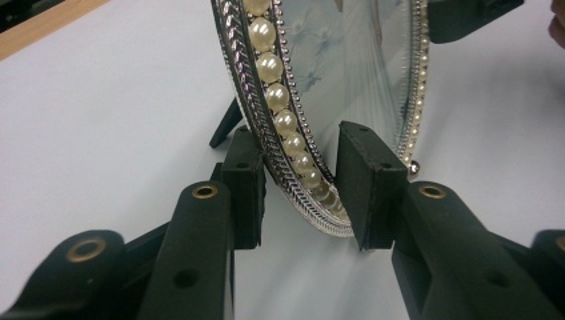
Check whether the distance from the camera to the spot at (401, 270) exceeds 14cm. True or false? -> False.
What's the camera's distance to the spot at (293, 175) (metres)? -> 0.096
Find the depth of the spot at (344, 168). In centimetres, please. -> 10.1
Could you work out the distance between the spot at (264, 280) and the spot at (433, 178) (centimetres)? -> 11.9
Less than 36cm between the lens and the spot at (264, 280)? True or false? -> True.
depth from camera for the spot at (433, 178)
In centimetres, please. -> 17.9
